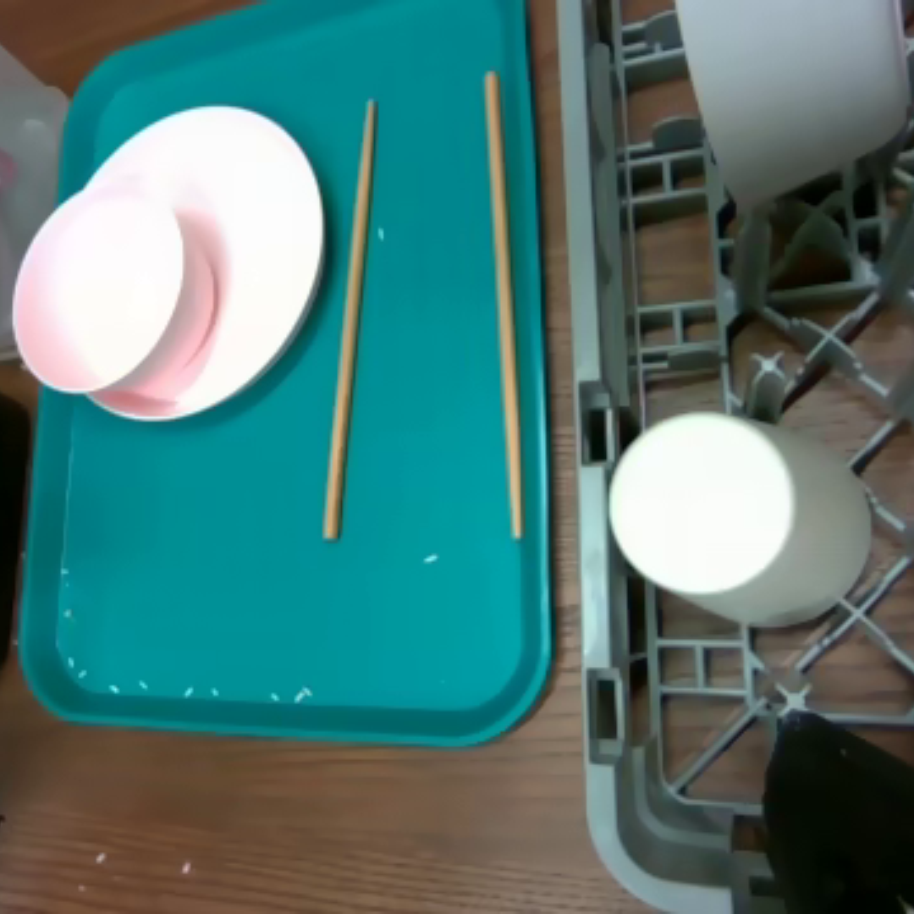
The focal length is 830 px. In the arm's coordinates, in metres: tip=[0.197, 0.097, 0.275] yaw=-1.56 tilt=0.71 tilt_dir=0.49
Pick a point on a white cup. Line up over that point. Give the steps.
White cup: pixel (740, 519)
Where the gripper would land: (589, 664)
Offset right in the picture ≈ 0.047 m
Offset up in the picture ≈ 0.043 m
Picture right, in the arm's axes = (cos(yaw), sin(yaw)) = (cos(-1.56), sin(-1.56)) = (0.011, -1.000)
Picture up, in the arm's axes = (-sin(yaw), cos(yaw)) = (1.000, 0.011)
Move = offset right × picture right + offset up × picture up = 0.047 × (0.011, -1.000) + 0.043 × (1.000, 0.011) = (0.044, -0.047) m
Target = tip + move = (0.197, 0.097) + (0.044, -0.047) = (0.241, 0.050) m
Length of the move = √(0.044² + (-0.047)²) = 0.064 m
Lined up before moving (within 0.02 m)? 0.064 ≥ 0.02, so no
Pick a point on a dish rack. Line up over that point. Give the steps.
Dish rack: pixel (613, 737)
Where the gripper would land: (589, 664)
Offset right in the picture ≈ 0.005 m
Offset up in the picture ≈ -0.024 m
Picture right, in the arm's axes = (cos(yaw), sin(yaw)) = (cos(-1.56), sin(-1.56)) = (0.011, -1.000)
Picture up, in the arm's axes = (-sin(yaw), cos(yaw)) = (1.000, 0.011)
Move = offset right × picture right + offset up × picture up = 0.005 × (0.011, -1.000) + (-0.024) × (1.000, 0.011) = (-0.024, -0.005) m
Target = tip + move = (0.197, 0.097) + (-0.024, -0.005) = (0.173, 0.092) m
Length of the move = √((-0.024)² + (-0.005)²) = 0.025 m
Lined up before moving (within 0.02 m)? 0.025 ≥ 0.02, so no
